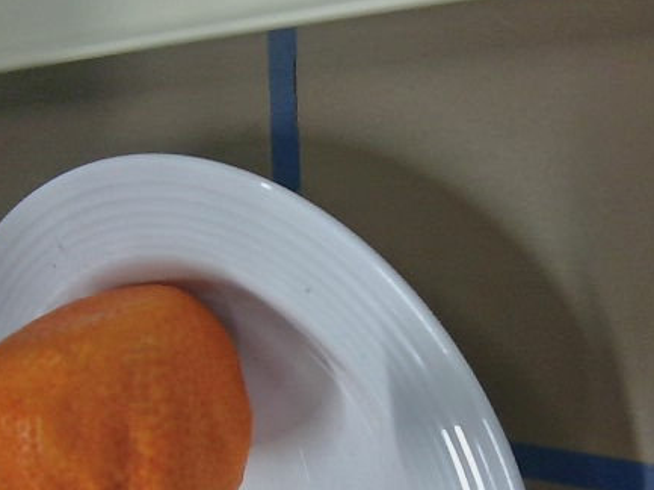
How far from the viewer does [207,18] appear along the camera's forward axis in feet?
0.716

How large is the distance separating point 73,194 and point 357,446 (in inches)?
4.46

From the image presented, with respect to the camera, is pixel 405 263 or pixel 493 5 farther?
pixel 405 263

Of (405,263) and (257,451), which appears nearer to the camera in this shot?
(405,263)

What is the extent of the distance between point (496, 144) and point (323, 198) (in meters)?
0.054

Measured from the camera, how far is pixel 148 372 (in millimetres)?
183

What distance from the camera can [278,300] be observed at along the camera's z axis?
192mm

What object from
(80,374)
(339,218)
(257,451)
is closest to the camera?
(80,374)

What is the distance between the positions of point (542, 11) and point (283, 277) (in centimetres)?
9.4

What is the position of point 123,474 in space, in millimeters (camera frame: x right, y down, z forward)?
(-51, 57, 177)

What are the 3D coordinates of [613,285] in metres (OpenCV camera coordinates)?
(0.071, 0.010, 0.167)

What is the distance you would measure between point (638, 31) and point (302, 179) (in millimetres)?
99

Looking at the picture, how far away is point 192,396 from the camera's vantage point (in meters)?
0.187

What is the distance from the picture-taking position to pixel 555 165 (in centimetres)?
17.1

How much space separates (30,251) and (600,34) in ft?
0.592

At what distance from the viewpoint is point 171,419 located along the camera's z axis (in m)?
0.182

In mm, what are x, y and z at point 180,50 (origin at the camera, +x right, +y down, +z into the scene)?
(-46, -61, 227)

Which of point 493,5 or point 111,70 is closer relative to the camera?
point 493,5

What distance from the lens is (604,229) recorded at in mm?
167

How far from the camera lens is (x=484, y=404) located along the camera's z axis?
15.8 centimetres

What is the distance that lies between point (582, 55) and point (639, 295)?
2.34 inches

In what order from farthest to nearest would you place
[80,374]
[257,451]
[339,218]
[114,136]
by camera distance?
[114,136]
[257,451]
[339,218]
[80,374]

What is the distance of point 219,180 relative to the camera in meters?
0.189
